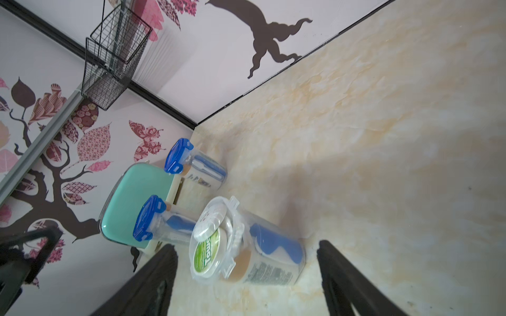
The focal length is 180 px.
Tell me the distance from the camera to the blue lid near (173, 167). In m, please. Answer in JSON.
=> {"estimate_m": 0.409}
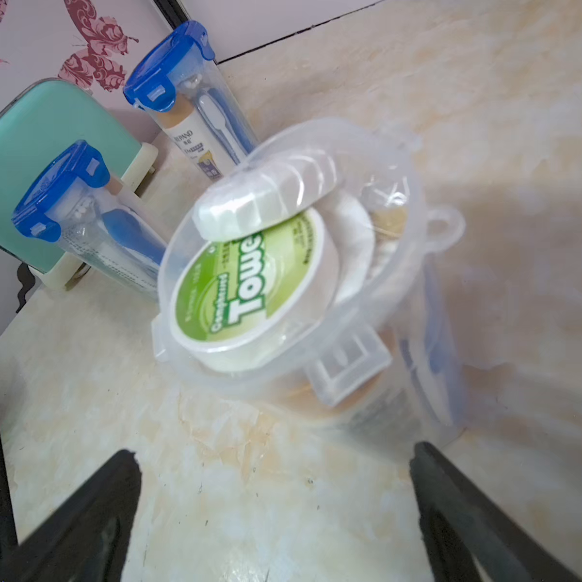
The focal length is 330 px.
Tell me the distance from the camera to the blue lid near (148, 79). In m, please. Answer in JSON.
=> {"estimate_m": 0.272}
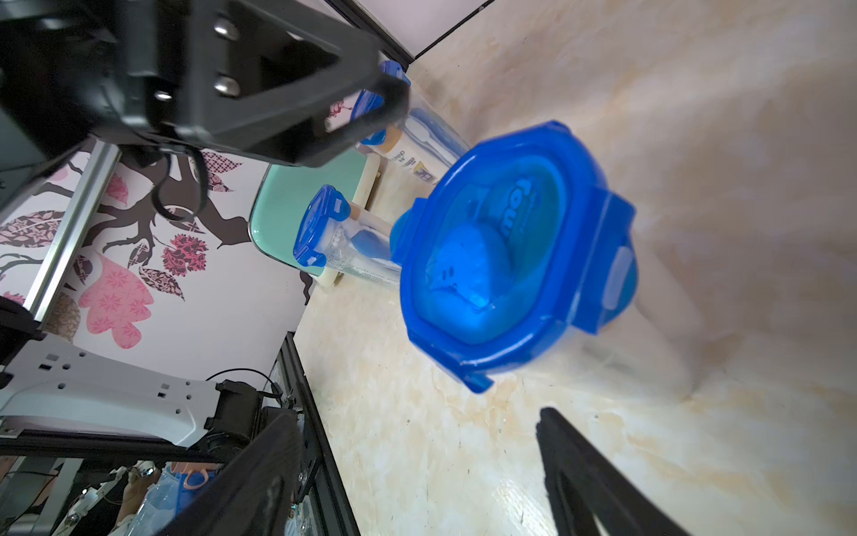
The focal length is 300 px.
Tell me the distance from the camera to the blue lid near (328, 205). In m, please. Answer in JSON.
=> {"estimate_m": 0.314}
